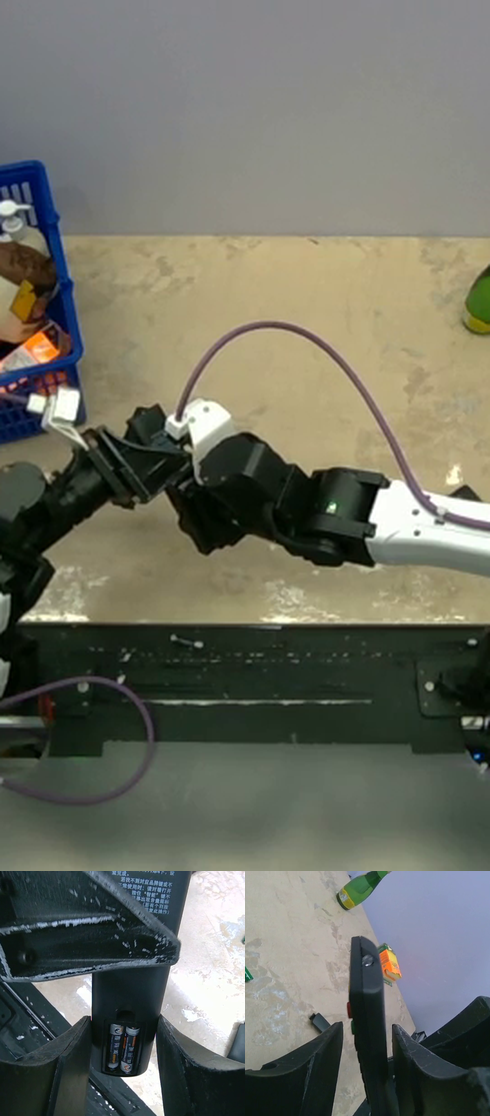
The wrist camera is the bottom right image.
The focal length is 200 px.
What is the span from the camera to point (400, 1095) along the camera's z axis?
91mm

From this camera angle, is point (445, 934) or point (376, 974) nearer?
point (376, 974)

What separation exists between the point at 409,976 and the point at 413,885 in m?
0.346

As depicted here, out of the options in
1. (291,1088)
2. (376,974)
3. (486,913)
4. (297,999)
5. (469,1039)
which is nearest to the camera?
(291,1088)

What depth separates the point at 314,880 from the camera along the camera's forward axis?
556 millimetres

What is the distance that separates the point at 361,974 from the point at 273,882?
0.441 meters

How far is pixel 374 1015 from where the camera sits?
8.3 centimetres

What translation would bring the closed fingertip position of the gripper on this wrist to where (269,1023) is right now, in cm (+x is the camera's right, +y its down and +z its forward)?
(-13.9, 1.7, 14.0)

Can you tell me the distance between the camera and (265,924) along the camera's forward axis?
1.161ft

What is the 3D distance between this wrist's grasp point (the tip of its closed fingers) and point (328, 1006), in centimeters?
27.0

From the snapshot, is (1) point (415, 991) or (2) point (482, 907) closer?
(2) point (482, 907)

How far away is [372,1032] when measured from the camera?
0.290 ft

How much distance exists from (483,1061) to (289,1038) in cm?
26.1

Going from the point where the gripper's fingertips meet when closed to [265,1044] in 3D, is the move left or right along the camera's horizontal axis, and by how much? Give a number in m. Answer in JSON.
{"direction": "left", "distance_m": 0.137}

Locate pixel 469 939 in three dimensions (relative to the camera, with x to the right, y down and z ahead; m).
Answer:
(0.362, -0.190, 0.683)

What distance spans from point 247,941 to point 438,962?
0.624 m

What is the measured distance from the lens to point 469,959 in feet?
2.266

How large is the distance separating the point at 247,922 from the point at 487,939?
69.0 cm

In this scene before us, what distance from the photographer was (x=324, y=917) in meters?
0.528

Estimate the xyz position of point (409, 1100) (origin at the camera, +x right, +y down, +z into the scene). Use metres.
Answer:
(0.015, 0.038, 0.069)

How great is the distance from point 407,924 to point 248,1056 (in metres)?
0.701

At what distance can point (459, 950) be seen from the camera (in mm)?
702

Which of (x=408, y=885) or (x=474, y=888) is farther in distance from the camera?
(x=408, y=885)

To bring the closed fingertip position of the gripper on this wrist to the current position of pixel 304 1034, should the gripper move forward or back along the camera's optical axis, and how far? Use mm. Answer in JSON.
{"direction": "forward", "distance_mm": 183}

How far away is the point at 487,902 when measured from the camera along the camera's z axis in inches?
25.37

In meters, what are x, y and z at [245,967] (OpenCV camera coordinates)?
(-0.168, -0.036, 0.283)

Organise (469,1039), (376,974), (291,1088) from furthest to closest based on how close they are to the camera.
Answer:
(469,1039)
(376,974)
(291,1088)
